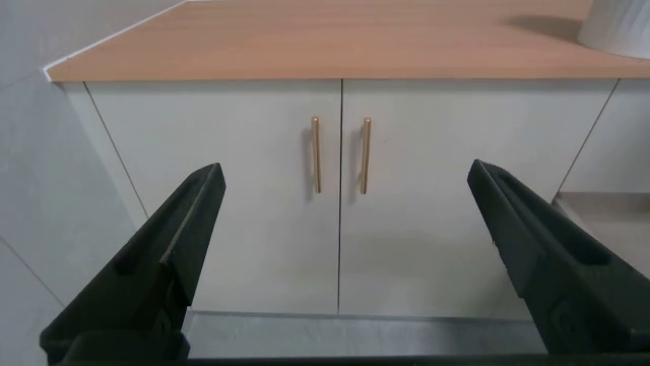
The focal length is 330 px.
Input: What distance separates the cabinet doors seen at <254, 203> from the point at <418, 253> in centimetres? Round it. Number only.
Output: 34
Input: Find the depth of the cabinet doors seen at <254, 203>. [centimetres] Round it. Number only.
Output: 59
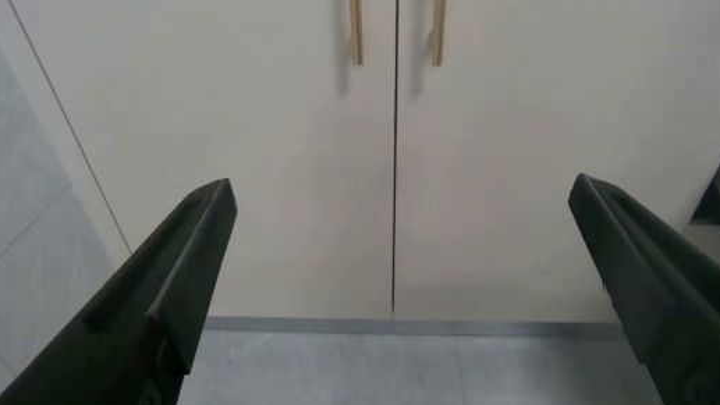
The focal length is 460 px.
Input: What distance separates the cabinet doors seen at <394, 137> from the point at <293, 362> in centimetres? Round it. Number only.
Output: 46
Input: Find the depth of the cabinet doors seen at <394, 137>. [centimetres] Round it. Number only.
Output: 51
